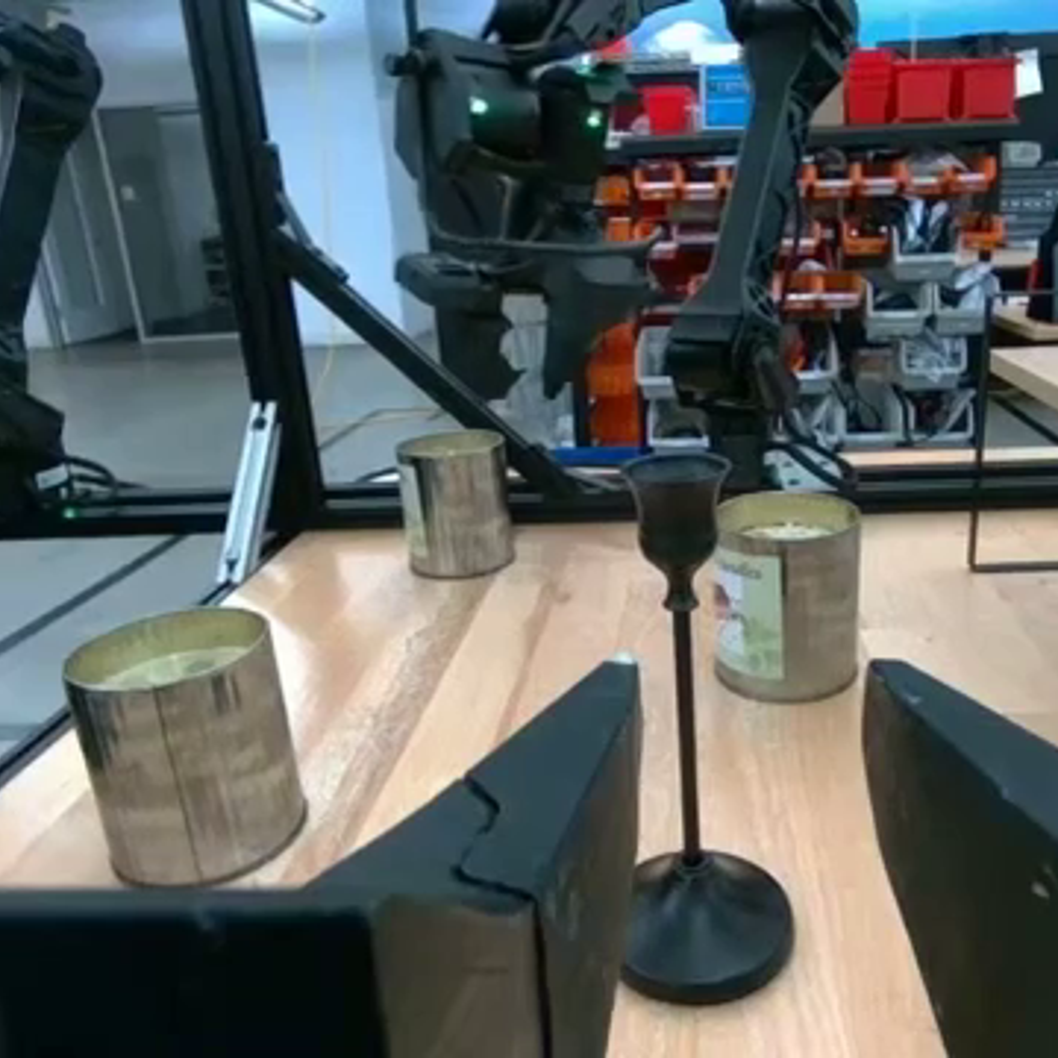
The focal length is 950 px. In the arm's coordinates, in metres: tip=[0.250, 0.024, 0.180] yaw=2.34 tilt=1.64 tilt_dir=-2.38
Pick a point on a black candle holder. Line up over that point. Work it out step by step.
Black candle holder: at (712, 912)
Spot straight below the gripper: below the image
Gap right in the image ≈ -0.003 m
Gap up in the image ≈ 0.173 m
Image right, in the arm's axes = (cos(yaw), sin(yaw)) = (cos(2.34), sin(2.34)) = (-0.696, 0.718)
Image up, in the arm's axes = (-sin(yaw), cos(yaw)) = (-0.718, -0.696)
Move = gap right × image right + gap up × image up = -0.003 × (-0.696, 0.718) + 0.173 × (-0.718, -0.696) = (-0.122, -0.123) m
New position = tip + move = (0.250, 0.024) + (-0.122, -0.123) = (0.128, -0.099) m
Length of the move = √((-0.122)² + (-0.123)²) = 0.173 m
Lined up before the move (within 0.02 m)? 0.173 ≥ 0.02, so no
